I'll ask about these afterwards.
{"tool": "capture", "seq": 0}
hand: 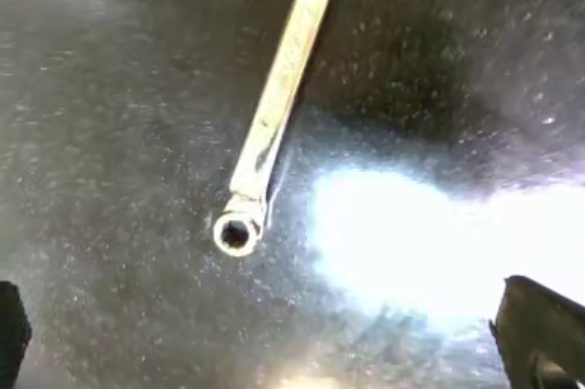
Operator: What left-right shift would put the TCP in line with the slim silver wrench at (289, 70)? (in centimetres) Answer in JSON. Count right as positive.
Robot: {"right_cm": 0.8}
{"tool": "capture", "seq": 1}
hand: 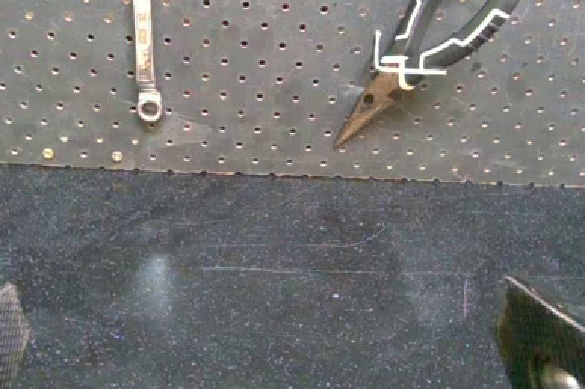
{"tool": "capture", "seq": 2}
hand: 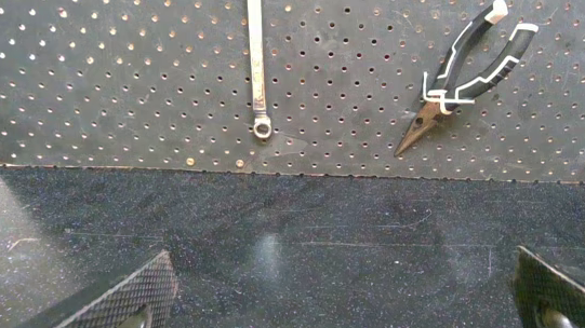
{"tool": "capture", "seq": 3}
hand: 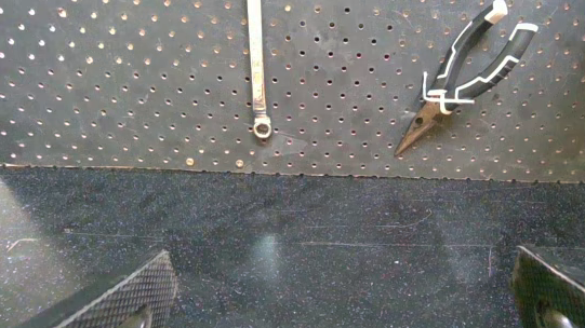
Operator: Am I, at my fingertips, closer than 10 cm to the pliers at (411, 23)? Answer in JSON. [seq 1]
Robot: {"estimate": false}
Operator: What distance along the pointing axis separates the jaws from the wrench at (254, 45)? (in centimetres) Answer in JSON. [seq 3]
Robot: {"estimate_cm": 24.3}
